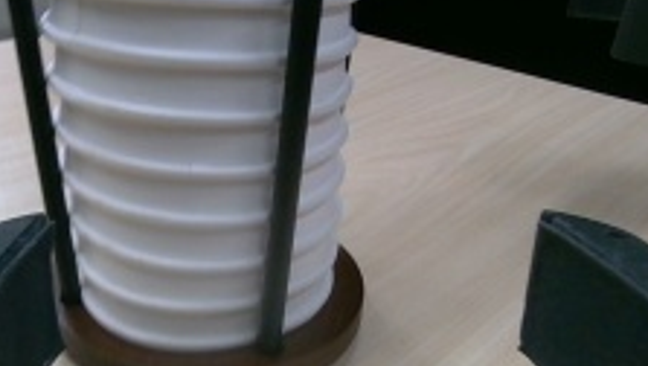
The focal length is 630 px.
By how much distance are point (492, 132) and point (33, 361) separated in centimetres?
36.4

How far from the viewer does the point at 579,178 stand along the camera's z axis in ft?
1.179

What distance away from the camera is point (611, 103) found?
49.3 centimetres

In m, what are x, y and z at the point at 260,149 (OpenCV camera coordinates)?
(-0.016, -0.008, 0.156)

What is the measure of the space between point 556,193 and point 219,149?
233 millimetres

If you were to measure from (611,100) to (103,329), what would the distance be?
431 millimetres

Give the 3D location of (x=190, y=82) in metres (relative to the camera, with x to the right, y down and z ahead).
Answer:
(-0.031, -0.023, 0.145)

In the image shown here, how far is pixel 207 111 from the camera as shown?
5.80 inches

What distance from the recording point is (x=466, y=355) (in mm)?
210

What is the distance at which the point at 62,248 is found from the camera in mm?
181

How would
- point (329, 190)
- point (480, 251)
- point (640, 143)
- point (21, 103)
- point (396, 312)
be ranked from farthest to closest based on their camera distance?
point (640, 143) > point (21, 103) > point (480, 251) > point (396, 312) > point (329, 190)

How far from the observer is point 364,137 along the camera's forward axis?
379 millimetres

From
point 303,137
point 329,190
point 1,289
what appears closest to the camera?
point 1,289

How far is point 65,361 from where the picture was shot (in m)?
0.180

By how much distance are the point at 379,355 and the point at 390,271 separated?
53 millimetres

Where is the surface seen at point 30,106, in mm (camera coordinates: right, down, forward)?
(-80, -21, 163)

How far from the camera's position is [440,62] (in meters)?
0.553

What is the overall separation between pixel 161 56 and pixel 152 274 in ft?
0.197

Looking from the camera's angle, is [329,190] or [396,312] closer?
[329,190]

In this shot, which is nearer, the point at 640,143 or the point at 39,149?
the point at 39,149

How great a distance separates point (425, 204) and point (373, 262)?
0.063 m

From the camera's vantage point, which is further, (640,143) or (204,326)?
(640,143)

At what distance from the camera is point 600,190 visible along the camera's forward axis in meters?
0.346
